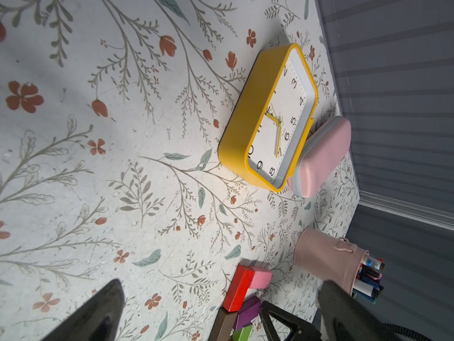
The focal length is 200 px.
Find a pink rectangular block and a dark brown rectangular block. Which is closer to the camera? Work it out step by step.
Pink rectangular block: pixel (263, 274), depth: about 32.7 cm
Dark brown rectangular block: pixel (222, 328), depth: about 28.3 cm
Depths: 28.3 < 32.7
Closer to the camera: dark brown rectangular block
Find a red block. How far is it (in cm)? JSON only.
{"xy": [244, 275], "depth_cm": 29.2}
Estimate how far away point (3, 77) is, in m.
0.111
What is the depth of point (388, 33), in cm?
31.7
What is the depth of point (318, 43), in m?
0.325
